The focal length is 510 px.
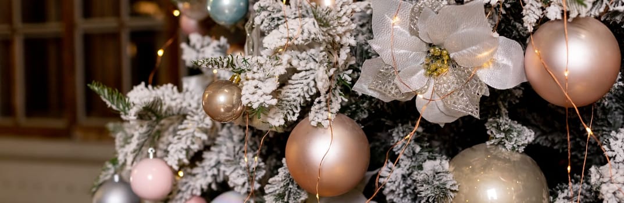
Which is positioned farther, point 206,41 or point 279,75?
point 206,41

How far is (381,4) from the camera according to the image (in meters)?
0.47

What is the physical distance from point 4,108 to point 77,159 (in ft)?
1.26

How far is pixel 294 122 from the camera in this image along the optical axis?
1.87ft

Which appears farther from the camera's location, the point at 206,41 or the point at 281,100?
the point at 206,41

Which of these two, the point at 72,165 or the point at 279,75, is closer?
the point at 279,75

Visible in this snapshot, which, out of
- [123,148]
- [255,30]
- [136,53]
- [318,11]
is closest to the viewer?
[318,11]

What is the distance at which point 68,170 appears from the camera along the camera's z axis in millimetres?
1249

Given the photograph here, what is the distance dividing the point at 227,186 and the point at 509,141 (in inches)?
14.9

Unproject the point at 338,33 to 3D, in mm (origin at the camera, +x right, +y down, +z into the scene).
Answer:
(24, -62, 464)

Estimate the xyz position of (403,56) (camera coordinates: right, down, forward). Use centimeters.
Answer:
(9, -4, 48)

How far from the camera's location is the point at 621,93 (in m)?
0.50

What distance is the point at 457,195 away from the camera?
476 mm

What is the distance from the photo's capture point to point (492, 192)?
0.46 m

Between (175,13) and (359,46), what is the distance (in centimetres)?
28

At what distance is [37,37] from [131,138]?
880mm

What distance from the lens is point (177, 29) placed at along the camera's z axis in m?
1.07

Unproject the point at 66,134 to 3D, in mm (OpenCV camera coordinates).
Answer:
(-625, 85, 1294)

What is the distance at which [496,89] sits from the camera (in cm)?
50

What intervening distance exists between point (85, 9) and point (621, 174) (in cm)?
124

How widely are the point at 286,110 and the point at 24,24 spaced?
1189 mm

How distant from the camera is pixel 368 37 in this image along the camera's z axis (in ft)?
1.81

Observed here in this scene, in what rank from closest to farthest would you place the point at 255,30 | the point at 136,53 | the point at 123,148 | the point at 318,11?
the point at 318,11, the point at 255,30, the point at 123,148, the point at 136,53
